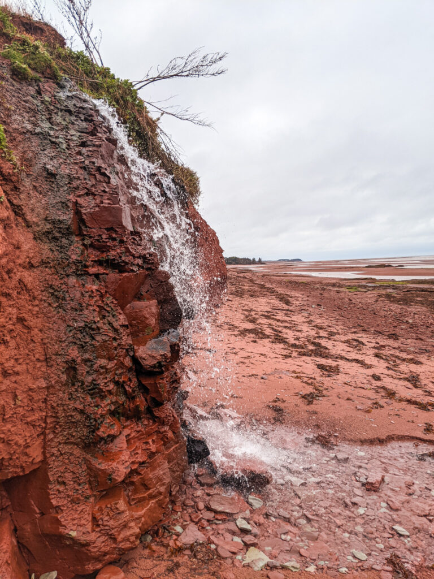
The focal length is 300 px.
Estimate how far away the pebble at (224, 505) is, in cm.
317.8
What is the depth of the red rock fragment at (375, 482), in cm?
367.8
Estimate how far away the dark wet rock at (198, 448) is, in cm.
368.2
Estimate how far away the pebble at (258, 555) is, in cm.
262.9
